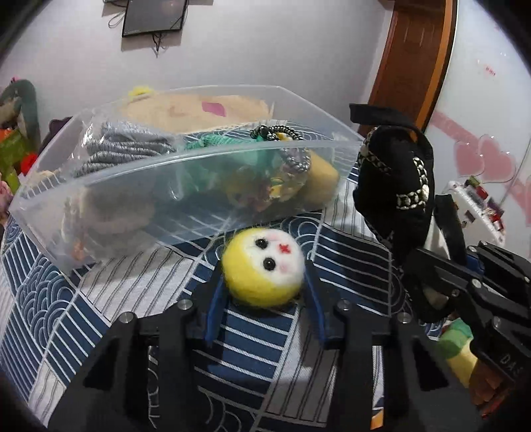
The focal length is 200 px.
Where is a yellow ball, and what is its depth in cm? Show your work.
Position in the image: (264, 270)
Edge pixels: (223, 273), (304, 260)
Span in pixels = √((304 - 223)² + (273 - 260)²) = 82 px
Physical span ≈ 4.4 cm
Depth = focal length × physical span / span in pixels = 200 × 4.4 / 82 = 10.7 cm
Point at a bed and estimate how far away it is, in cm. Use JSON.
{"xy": [100, 299], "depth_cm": 9.6}
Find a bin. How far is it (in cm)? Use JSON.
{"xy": [186, 156], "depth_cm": 8.9}
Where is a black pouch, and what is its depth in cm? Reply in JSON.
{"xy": [395, 179], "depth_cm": 8.3}
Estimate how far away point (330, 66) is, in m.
1.444
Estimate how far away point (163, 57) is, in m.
0.919
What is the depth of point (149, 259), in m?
0.125
